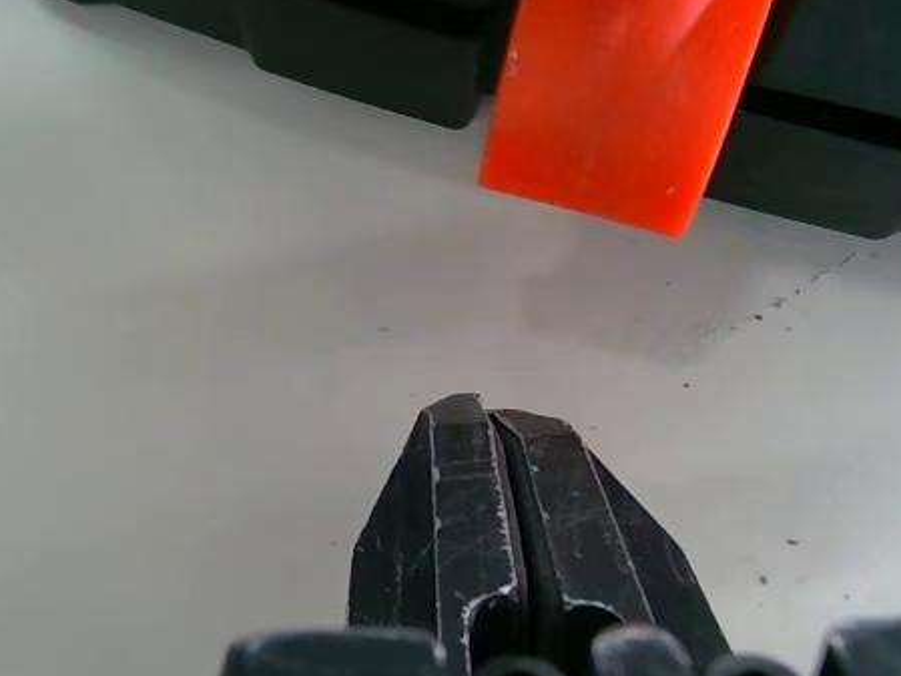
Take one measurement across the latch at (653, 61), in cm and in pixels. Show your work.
True size ≈ 2.8 cm
Edge pixels: (514, 24), (743, 85)
Size in pixels = √((743 - 514)² + (85 - 24)²) = 237 px
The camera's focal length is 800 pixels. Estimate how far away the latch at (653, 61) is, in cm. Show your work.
Distance from the camera = focal length × true size / size in pixels = 800 × 2.8 / 237 = 9.5 cm
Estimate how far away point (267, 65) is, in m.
0.136
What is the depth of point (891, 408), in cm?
13.1
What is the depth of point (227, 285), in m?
0.131
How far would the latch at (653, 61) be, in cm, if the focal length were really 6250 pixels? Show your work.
Distance from the camera = focal length × true size / size in pixels = 6250 × 2.8 / 237 = 73.8 cm
